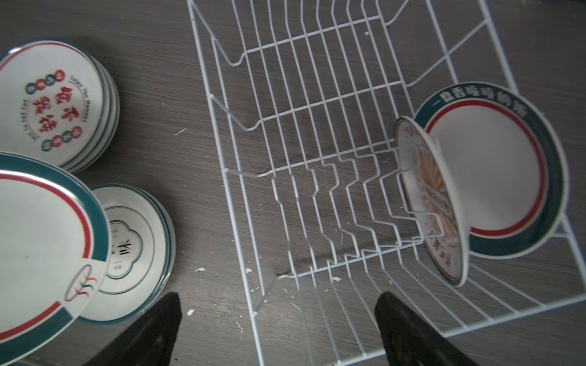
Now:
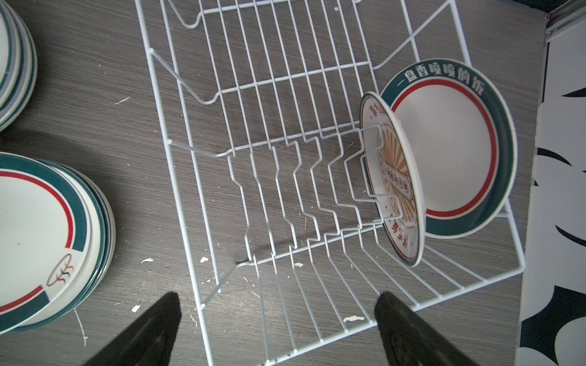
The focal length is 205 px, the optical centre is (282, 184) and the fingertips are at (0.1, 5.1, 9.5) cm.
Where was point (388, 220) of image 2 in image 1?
[429, 238]
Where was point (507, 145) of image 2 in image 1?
[555, 167]
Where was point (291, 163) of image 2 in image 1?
[326, 181]
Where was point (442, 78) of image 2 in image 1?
[481, 99]
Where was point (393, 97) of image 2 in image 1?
[428, 116]
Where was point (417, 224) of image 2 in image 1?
[459, 242]
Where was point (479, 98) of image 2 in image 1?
[522, 120]
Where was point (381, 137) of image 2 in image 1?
[418, 156]
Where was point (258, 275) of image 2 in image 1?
[298, 287]
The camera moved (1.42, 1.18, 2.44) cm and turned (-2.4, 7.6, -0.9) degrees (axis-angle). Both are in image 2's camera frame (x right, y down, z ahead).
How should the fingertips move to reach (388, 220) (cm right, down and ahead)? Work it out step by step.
Match in image 1: (429, 238)
Lens distortion: small
With the camera's turn undone = (429, 238) rotated by (2.4, -7.6, 0.9) degrees = (389, 227)
Parallax in y = 227 - 220 = 7 px, too small to triangulate
Depth by eye ≈ 25.6 cm
Right of the camera ≈ 13.3 cm
Down from the camera ≈ 4.2 cm
Offset = (right, down, depth) - fingertips = (13.3, 4.2, 25.6) - (0.1, 5.1, 9.5) = (13.2, -0.9, 16.1) cm
Would the fingertips close on that exact spot? no
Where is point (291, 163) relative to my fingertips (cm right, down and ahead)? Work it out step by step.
Match in image 1: (326, 181)
Lens distortion: small, but non-square pixels can throw off triangulation
Depth by eye ≈ 31.0 cm
Right of the camera ≈ 1.3 cm
Down from the camera ≈ -3.0 cm
Offset = (right, down, depth) - fingertips = (1.3, -3.0, 31.0) - (0.1, 5.1, 9.5) = (1.2, -8.1, 21.5) cm
Would the fingertips close on that exact spot? no
